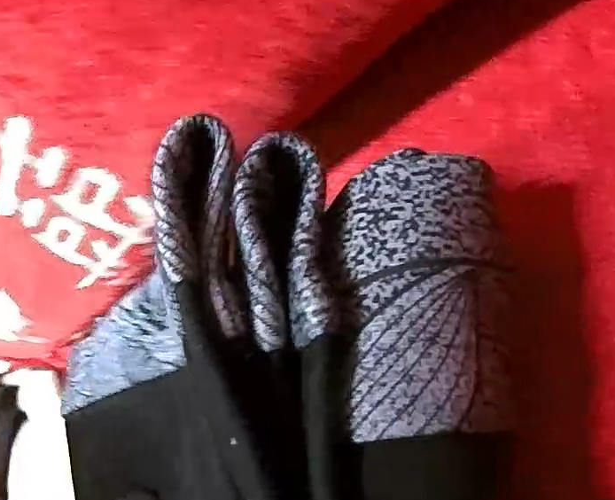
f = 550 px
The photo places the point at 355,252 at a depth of 0.117 metres.
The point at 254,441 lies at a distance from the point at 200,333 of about 0.025 metres.
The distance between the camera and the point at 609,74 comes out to 0.131 metres.
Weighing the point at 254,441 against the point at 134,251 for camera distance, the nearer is the point at 254,441.
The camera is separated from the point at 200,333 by 0.113 metres.
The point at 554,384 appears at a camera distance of 0.133 metres.
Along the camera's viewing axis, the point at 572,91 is 0.141 metres out.
